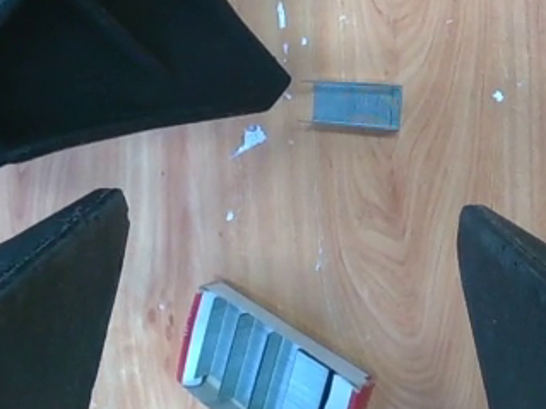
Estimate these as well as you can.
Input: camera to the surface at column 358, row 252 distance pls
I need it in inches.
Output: 7.9 inches
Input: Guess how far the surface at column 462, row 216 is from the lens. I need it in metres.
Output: 0.146 metres
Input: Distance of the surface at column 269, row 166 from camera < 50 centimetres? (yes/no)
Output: yes
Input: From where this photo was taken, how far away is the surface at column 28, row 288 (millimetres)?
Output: 100 millimetres
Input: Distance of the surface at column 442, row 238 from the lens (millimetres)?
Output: 182 millimetres
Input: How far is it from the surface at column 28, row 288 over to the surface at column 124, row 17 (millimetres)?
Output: 73 millimetres
